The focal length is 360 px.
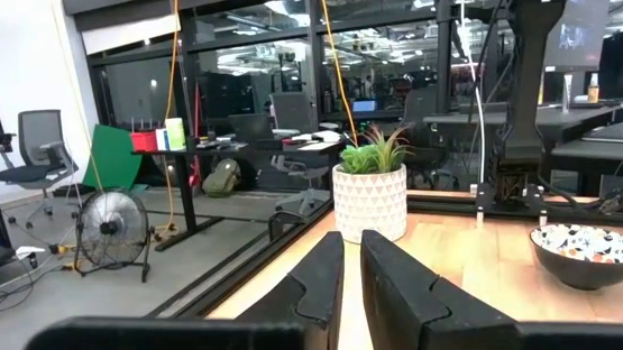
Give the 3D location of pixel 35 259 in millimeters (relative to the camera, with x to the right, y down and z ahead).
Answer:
(-1962, 603, 2590)

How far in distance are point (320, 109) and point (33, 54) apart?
2771 millimetres

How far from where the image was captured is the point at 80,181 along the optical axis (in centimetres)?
374.7

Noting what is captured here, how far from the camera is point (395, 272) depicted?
0.077 meters

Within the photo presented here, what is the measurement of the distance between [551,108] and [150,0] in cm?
358.2

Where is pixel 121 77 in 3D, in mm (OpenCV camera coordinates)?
(-1919, -983, 3725)

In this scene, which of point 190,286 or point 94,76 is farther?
point 94,76

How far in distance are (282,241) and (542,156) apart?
497mm

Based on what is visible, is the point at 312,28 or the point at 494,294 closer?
the point at 494,294

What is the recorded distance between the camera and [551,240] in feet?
1.629

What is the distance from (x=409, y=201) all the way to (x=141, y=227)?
6.533 feet

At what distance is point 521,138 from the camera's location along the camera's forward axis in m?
0.628

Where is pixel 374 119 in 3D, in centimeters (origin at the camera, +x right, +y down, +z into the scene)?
(61.6, -54.1, 354.8)

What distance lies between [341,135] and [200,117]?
189.3 centimetres

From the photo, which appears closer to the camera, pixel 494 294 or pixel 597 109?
pixel 494 294

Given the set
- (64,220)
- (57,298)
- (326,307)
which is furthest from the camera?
(64,220)

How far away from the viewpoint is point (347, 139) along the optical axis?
2336mm

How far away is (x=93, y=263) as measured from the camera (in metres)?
2.325

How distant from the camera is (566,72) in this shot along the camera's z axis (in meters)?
1.143

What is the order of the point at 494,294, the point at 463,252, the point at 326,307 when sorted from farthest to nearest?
the point at 463,252
the point at 494,294
the point at 326,307

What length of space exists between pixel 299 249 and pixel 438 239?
0.244 metres

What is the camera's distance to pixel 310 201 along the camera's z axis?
3.003 metres

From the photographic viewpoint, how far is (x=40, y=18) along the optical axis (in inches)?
139.18
